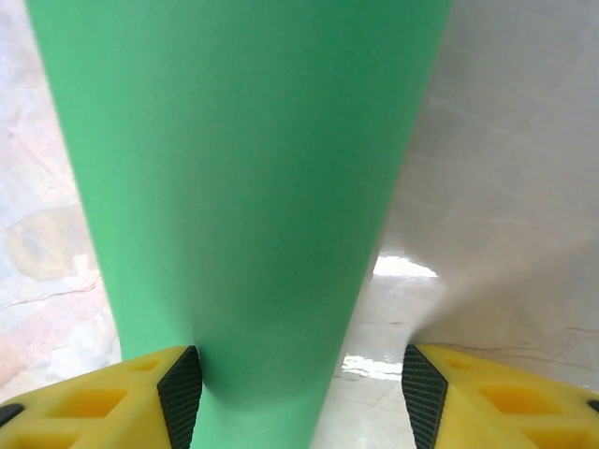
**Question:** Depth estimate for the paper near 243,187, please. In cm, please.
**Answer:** 8.3cm

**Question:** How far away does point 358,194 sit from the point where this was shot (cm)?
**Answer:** 7.5cm

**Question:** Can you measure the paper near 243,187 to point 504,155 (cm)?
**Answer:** 5.2cm

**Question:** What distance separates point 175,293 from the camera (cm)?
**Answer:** 10.8cm

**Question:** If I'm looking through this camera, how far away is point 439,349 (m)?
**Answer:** 0.084m

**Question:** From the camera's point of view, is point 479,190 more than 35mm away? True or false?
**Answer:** true

